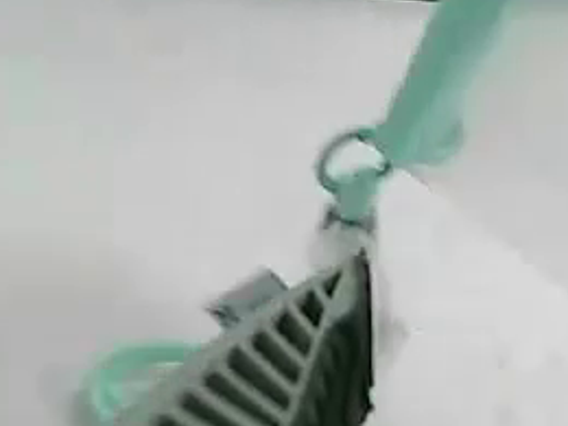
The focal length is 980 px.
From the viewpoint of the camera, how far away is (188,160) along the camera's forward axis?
16.83 inches

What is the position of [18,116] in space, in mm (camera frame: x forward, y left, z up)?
(446, 113, 42)

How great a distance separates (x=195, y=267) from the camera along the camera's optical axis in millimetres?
382

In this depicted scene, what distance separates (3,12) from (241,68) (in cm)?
12.5

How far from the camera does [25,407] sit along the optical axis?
33.6 cm

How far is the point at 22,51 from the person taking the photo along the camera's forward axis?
19.05 inches

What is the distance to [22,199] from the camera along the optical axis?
40.8cm

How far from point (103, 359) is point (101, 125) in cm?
12.9

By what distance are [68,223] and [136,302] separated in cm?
5.0

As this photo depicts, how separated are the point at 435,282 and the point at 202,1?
223 mm

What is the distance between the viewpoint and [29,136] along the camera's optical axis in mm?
436

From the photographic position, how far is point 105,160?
42.6cm

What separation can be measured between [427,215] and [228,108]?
10.9cm

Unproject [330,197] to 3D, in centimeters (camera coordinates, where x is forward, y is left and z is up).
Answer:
(41.1, -1.9, 0.6)

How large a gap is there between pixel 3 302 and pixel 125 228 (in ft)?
0.171

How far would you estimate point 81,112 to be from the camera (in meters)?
0.449

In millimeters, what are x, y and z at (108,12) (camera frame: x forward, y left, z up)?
(510, 89, 102)

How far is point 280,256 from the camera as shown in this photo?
387 millimetres
